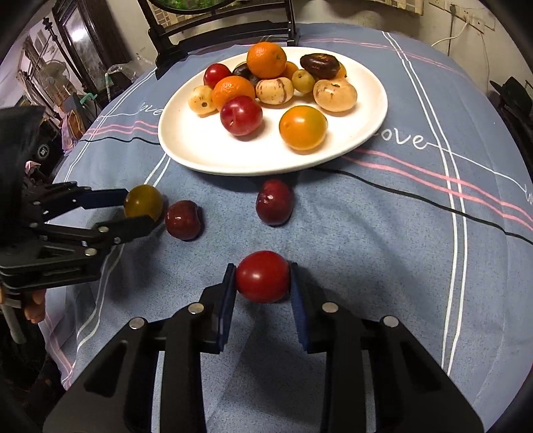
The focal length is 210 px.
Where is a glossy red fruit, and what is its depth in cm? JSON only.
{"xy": [262, 275], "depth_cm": 10.3}
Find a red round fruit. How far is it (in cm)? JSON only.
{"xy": [241, 115], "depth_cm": 16.2}
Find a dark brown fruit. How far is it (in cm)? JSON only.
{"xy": [182, 221], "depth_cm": 14.5}
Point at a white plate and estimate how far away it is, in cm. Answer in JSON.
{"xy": [197, 142], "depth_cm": 20.0}
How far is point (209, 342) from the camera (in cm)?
6.4
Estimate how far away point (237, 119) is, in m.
0.164
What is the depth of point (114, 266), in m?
0.161
